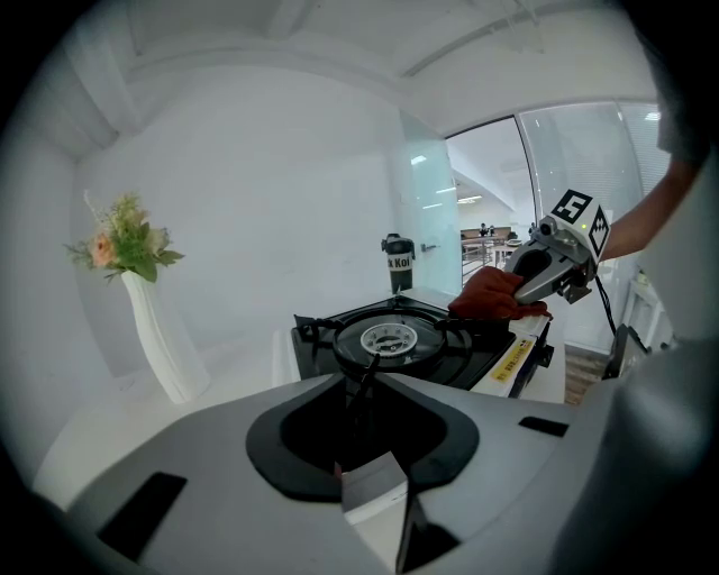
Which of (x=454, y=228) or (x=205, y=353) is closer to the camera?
(x=205, y=353)

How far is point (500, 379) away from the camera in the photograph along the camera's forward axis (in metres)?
0.106

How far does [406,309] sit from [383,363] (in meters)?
0.112

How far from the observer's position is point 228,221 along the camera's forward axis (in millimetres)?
712

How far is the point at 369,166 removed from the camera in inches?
43.38

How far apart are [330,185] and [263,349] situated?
1019 millimetres

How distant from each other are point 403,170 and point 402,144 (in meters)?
0.280

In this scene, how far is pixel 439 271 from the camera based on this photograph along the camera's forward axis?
1.741 meters

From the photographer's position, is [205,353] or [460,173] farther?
[460,173]

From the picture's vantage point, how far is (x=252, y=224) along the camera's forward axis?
780 mm

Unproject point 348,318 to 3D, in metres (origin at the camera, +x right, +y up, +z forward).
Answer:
(-0.014, -0.047, 0.260)

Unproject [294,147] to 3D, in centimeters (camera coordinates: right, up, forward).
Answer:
(-38.2, 85.2, 81.2)

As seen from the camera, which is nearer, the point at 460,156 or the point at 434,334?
the point at 434,334

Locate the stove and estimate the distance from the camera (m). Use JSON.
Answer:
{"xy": [394, 337], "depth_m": 0.204}

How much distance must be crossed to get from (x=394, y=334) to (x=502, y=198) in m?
4.315

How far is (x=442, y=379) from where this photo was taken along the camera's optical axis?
128 millimetres

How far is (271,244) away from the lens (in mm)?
852

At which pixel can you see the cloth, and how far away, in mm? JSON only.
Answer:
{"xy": [490, 294], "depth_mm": 192}

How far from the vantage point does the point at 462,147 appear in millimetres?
1807
